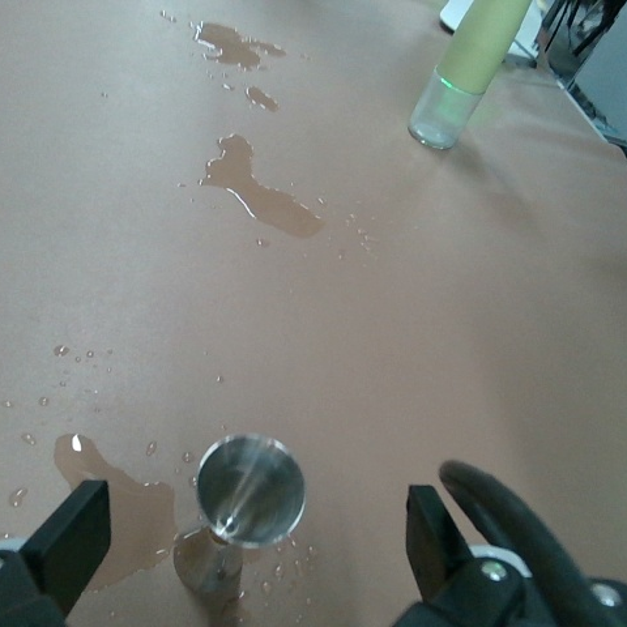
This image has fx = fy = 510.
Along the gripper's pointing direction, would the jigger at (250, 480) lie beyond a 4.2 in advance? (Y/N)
N.
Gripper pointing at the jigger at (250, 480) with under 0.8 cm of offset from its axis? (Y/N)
N.
